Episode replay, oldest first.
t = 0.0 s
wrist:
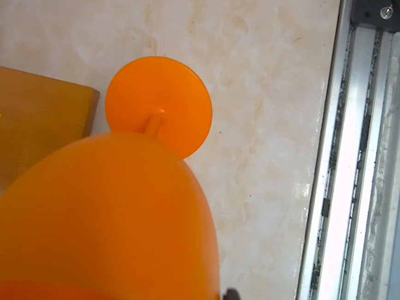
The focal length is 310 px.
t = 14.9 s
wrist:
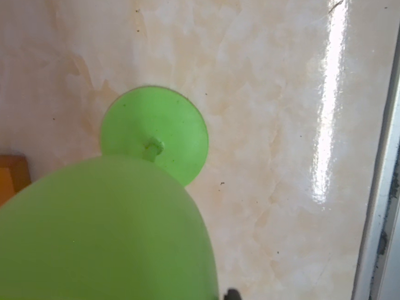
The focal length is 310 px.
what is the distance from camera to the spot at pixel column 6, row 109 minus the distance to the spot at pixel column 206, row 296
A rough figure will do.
Approximately 15 cm.
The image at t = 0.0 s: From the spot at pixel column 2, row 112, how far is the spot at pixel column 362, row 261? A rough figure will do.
Approximately 41 cm.
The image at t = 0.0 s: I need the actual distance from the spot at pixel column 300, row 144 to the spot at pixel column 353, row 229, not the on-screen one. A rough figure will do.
Approximately 10 cm.
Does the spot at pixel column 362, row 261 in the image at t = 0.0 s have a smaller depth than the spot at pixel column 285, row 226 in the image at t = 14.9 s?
No.
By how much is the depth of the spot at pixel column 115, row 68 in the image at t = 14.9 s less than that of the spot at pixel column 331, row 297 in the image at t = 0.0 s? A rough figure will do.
12 cm.
